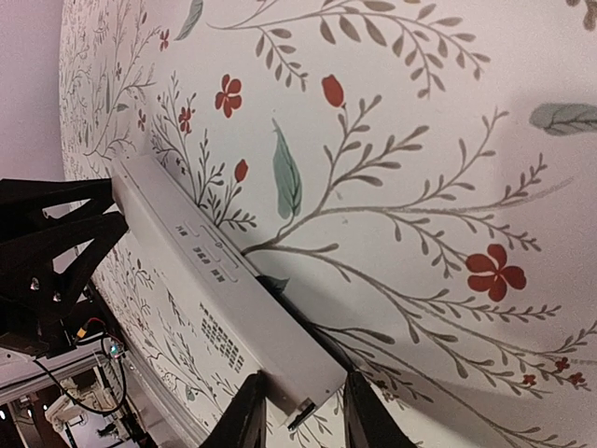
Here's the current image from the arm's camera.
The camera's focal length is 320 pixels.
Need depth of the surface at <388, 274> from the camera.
0.084 meters from the camera.
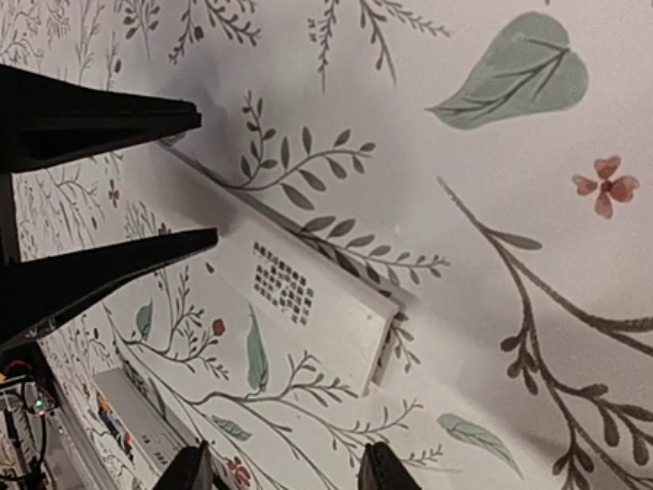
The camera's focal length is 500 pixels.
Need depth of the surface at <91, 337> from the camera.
0.315 meters from the camera.
